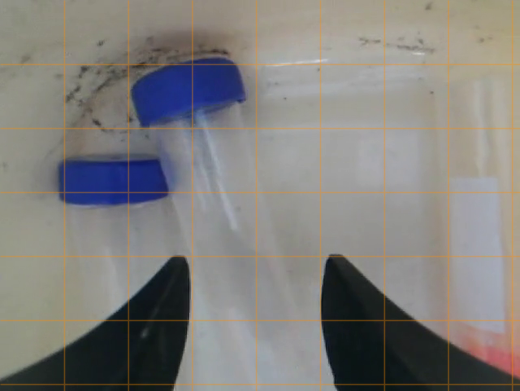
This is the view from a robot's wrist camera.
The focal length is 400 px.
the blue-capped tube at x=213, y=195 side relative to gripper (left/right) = left
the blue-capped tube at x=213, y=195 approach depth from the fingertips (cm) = 3.7
